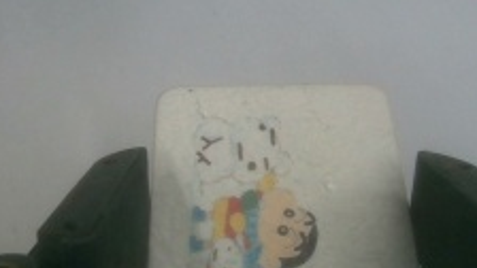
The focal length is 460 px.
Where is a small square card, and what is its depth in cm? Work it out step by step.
Location: (284, 239)
Endpoints: (154, 210), (407, 204)
Apparent size = sqrt((407 - 154)^2 + (210 - 204)^2) = 253 px
Actual size: about 5.2 cm
Depth = focal length * actual size / apparent size = 460 * 5.2 / 253 = 9.5 cm
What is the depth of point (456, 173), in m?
0.085
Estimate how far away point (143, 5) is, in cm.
20.8
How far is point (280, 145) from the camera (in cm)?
10.0
